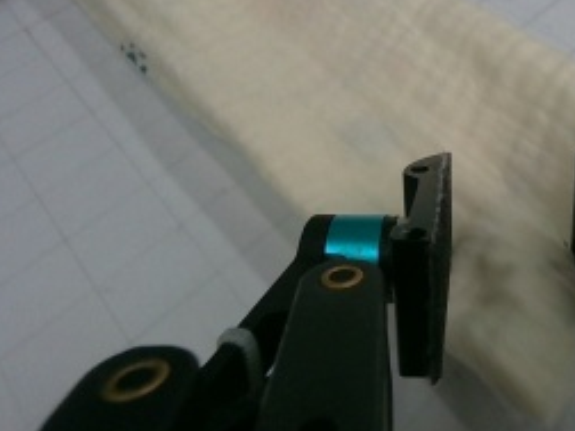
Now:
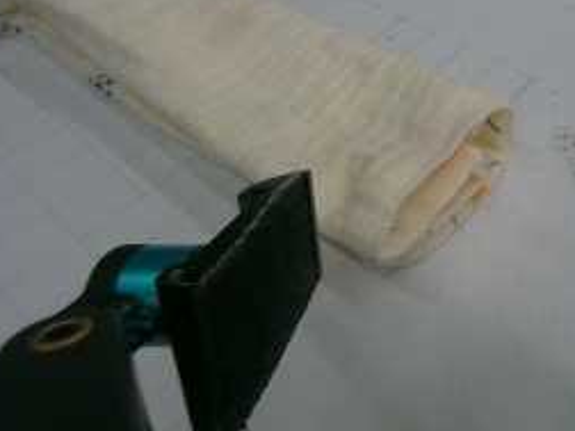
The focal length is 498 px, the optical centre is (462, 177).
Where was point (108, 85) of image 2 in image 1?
[141, 59]
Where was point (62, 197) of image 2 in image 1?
[81, 220]
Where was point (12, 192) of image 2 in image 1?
[22, 208]
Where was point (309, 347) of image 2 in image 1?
out of view
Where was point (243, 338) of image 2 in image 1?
on the gripper
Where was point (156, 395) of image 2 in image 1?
out of view
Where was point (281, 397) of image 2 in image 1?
out of view
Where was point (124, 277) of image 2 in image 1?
on the gripper
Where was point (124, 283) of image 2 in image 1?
on the gripper
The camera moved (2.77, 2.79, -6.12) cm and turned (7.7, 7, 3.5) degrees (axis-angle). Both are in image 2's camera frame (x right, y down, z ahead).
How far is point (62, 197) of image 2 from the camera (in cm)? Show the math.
Match in image 1: (81, 220)
Lens distortion: small
Without the rotation = (81, 220) rotated by (-7.7, -7, -3.5) degrees = (-32, 326)
Disparity in y = 326 − 197 = 129 px
Pixels from centre = 326 − 177 = 149 px
Depth = (focal length × move down − pixels from centre × move ahead) / disparity = (498 × 2.79 − 149 × (-6.12)) / 129 = (1389.42 − (-911.88)) / 129 = 2301.3 / 129 = 17.8 cm
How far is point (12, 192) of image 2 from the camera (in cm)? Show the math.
Match in image 1: (22, 208)
Lens distortion: small
Without the rotation = (22, 208) rotated by (-7.7, -7, -3.5) degrees = (-107, 318)
Disparity in y = 318 − 192 = 126 px
Pixels from centre = 318 − 177 = 141 px
Depth = (focal length × move down − pixels from centre × move ahead) / disparity = (498 × 2.79 − 141 × (-6.12)) / 126 = (1389.42 − (-862.92)) / 126 = 2252.34 / 126 = 17.9 cm
